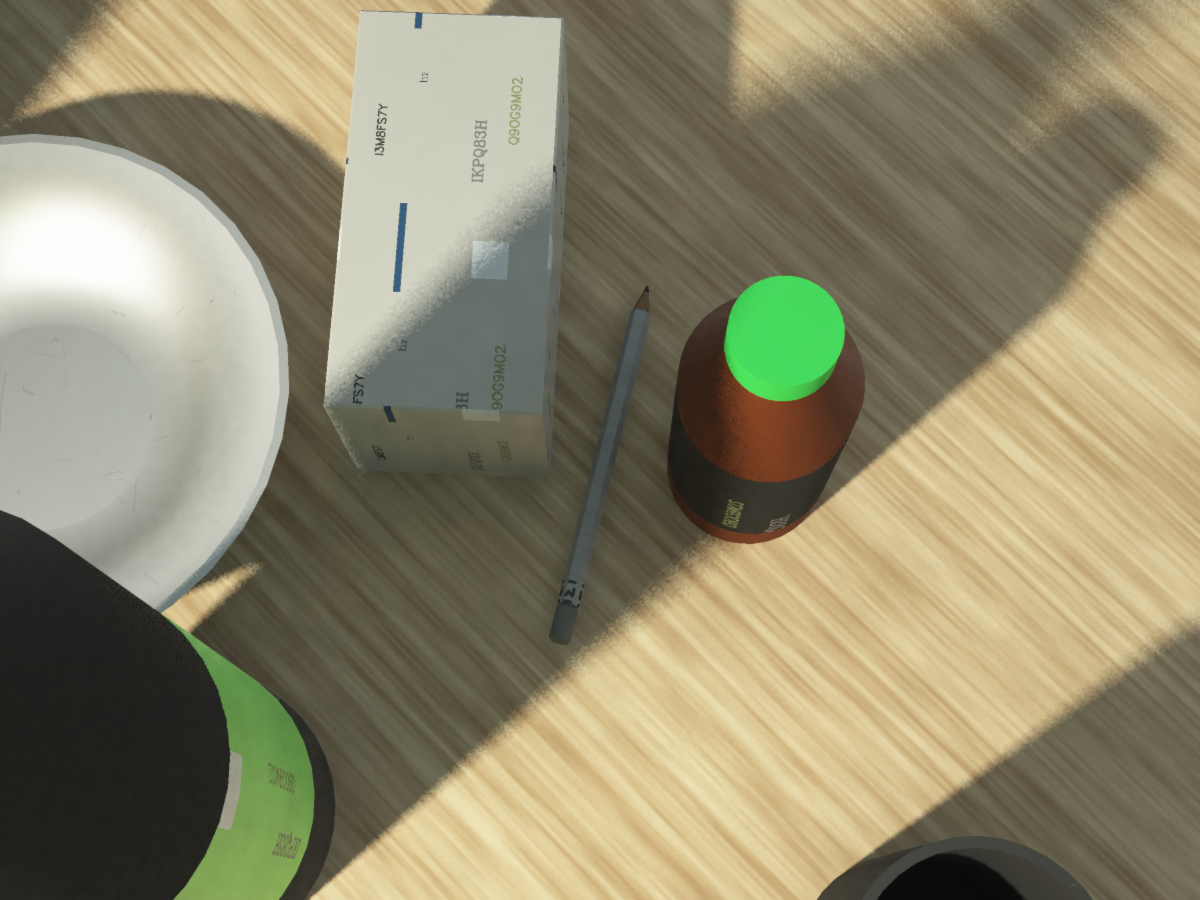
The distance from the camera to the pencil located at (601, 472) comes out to 557 millimeters.
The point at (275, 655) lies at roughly 548 millimeters from the camera.
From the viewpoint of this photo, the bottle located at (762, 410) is 451 millimeters away.
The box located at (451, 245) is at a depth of 508 millimeters.
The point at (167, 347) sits 572 millimeters from the camera.
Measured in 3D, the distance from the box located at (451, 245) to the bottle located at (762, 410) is 116 millimeters.
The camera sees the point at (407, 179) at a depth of 514 millimeters.
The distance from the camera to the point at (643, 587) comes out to 554 millimeters.
